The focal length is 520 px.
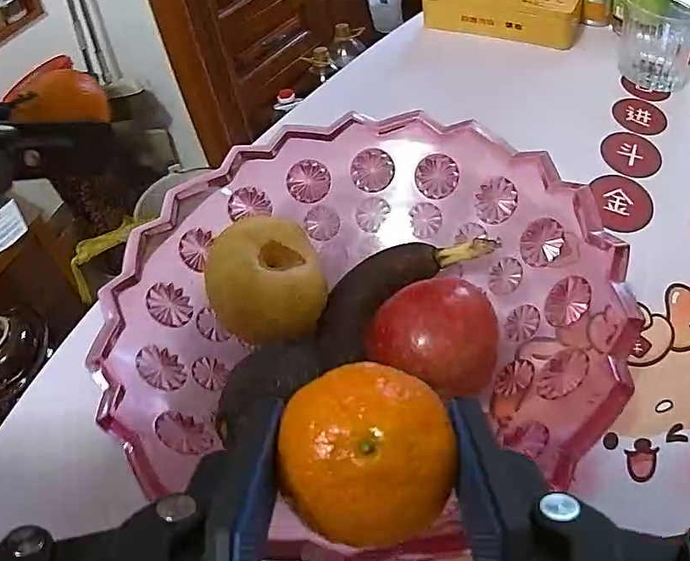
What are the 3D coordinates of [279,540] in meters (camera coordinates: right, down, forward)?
(-0.025, 0.096, 0.174)

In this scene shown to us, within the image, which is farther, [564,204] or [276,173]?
[276,173]

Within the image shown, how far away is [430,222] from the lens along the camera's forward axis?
0.326m

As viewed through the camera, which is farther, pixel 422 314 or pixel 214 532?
pixel 422 314

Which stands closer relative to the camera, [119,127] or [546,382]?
[546,382]

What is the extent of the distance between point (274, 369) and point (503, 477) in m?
0.144

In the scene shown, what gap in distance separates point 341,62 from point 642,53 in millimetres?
1262

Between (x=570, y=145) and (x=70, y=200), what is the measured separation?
123.5 cm

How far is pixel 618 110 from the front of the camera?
1.381 feet

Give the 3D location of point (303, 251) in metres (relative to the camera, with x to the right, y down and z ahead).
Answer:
(-0.022, -0.016, 0.281)

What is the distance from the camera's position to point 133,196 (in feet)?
4.439

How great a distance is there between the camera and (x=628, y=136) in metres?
0.394

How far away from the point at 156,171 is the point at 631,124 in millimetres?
1316

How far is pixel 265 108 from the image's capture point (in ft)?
4.767

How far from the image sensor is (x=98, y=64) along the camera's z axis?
47.19 inches

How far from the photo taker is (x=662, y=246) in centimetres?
31.4

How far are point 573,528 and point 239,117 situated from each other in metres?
1.357

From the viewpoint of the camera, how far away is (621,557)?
0.204 feet

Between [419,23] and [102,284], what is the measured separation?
1134 mm

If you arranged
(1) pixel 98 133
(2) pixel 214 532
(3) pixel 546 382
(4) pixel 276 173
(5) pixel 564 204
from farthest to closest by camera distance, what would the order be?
(4) pixel 276 173, (5) pixel 564 204, (3) pixel 546 382, (1) pixel 98 133, (2) pixel 214 532

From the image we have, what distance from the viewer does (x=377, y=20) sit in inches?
67.18

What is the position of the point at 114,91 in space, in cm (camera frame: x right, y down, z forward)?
(-63.3, -51.0, 124.7)

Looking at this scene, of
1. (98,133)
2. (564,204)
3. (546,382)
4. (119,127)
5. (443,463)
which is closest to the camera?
(443,463)
